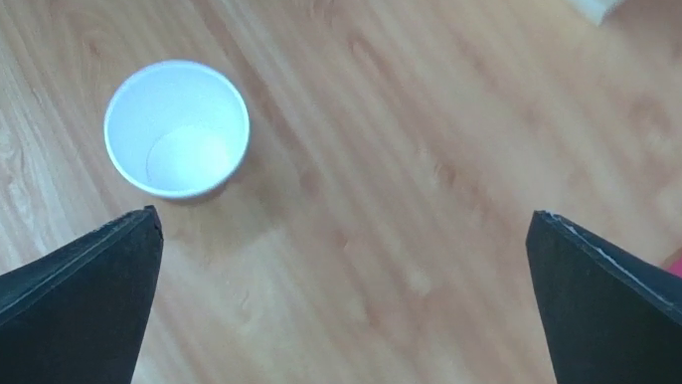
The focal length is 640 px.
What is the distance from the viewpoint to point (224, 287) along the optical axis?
46.5 cm

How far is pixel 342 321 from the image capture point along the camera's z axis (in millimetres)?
468

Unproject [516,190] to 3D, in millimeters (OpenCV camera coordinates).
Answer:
(138, -2, 504)

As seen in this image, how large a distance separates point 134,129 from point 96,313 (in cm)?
30.4

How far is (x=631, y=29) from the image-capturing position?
54.9 centimetres

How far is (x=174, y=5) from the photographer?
510mm

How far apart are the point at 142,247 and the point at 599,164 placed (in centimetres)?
45.5

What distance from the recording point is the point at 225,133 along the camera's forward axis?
0.435 m

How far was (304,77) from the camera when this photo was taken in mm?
508

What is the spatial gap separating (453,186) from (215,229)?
0.184 meters

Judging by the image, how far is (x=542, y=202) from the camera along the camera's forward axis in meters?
0.504

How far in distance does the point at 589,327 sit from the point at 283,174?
0.384 metres

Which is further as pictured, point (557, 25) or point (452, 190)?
point (557, 25)

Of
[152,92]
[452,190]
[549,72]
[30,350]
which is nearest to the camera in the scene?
[30,350]

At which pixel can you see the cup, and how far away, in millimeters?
(176, 128), 429 millimeters

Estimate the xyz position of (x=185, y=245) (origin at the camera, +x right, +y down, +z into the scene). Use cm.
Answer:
(-11.3, 3.8, 46.8)

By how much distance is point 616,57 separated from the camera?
0.541 meters

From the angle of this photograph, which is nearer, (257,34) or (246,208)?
(246,208)
